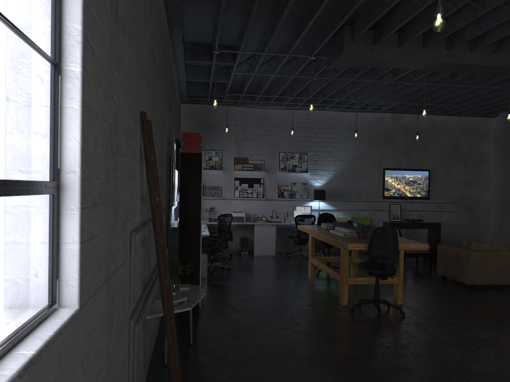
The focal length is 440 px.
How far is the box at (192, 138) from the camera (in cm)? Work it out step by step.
Edges: (181, 137), (202, 137)
True span: about 26.7 cm
Apparent span = 202 - 181 = 21 px
Depth = focal length * true span / apparent span = 440 * 26.7 / 21 = 559.4 cm
